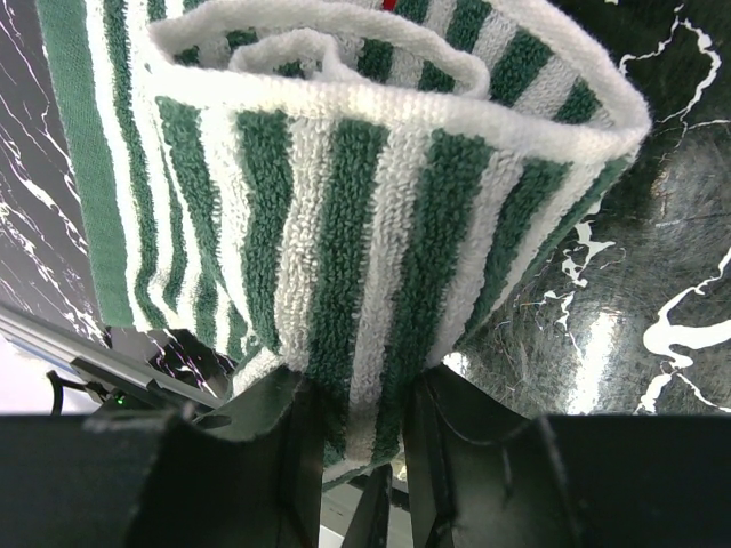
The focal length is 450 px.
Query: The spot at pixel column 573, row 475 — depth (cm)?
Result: Around 3 cm
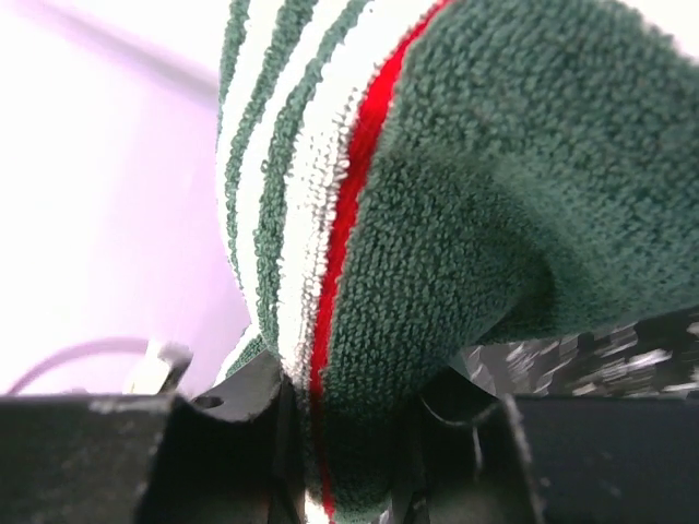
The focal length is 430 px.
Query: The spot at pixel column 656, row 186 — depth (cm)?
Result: Around 7 cm
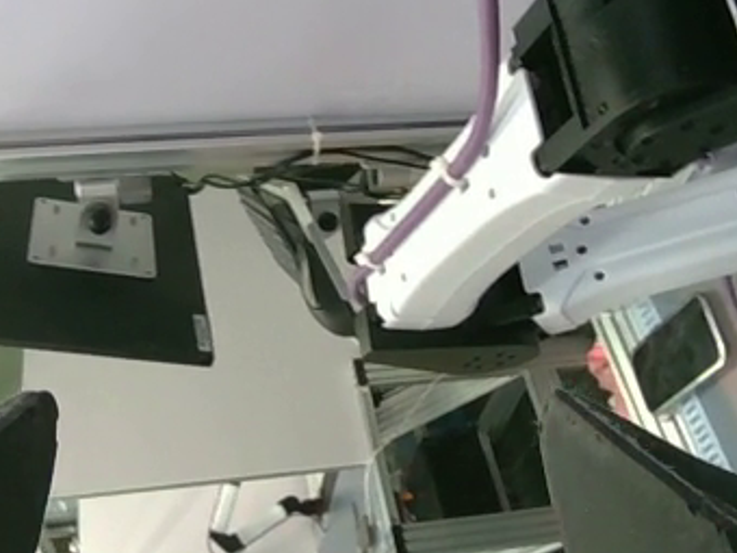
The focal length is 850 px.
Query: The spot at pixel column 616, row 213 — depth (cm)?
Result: Around 48 cm
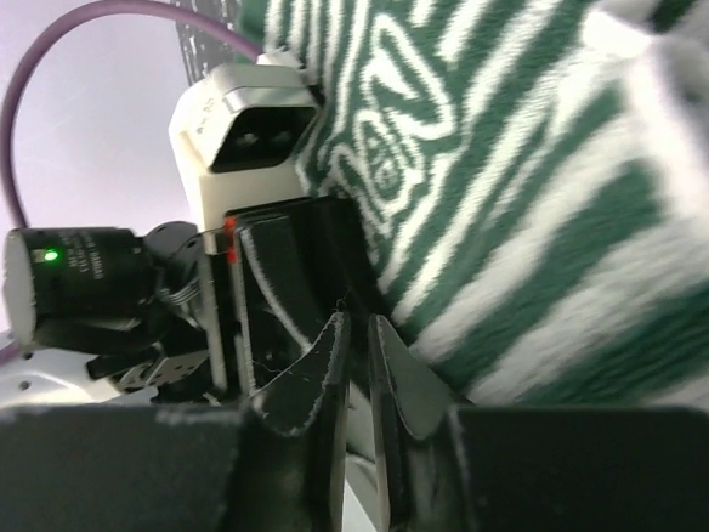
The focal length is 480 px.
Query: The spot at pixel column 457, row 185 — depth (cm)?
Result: Around 15 cm
